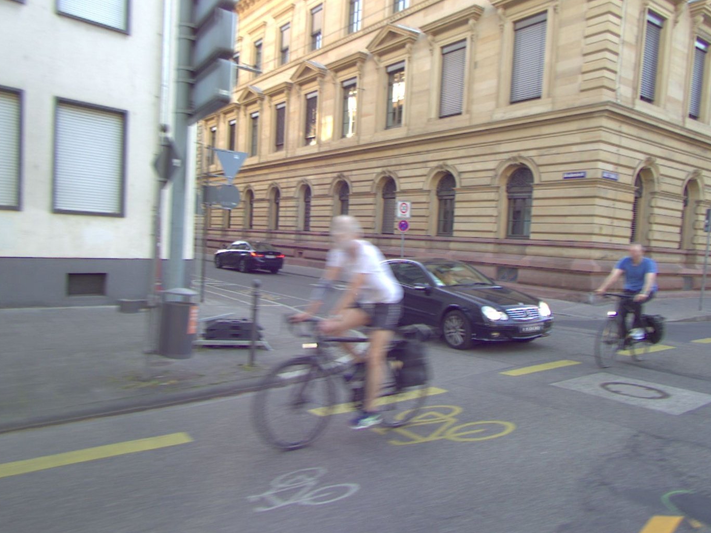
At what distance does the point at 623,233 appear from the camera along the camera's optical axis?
17.4m

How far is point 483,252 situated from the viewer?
18.8 m

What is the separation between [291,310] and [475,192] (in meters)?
10.1

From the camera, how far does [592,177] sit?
629 inches

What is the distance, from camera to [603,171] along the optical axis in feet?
53.4

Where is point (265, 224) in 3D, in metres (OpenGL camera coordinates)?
(-5.60, 2.53, -31.37)

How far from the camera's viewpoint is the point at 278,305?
12469 mm

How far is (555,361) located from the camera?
24.3 feet

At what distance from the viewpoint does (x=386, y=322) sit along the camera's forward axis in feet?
15.0

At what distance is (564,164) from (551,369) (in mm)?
11415

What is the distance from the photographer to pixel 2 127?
28.1 ft

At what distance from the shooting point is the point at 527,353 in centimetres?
804

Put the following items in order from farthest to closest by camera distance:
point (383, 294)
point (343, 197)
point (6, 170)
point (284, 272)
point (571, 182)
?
point (343, 197) > point (284, 272) > point (571, 182) > point (6, 170) > point (383, 294)

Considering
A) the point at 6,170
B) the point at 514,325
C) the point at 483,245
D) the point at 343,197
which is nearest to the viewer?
the point at 514,325

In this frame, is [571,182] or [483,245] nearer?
[571,182]

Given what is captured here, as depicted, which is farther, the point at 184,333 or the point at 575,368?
the point at 575,368

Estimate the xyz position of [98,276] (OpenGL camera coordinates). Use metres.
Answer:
(-5.16, -0.20, -9.90)

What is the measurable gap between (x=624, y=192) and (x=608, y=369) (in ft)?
39.0

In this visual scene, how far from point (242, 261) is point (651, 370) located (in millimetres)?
18200

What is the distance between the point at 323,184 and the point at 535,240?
40.2 feet

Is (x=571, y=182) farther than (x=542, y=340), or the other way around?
(x=571, y=182)

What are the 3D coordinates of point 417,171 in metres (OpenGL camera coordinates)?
(2.56, 3.79, -21.45)

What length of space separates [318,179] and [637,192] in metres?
14.5
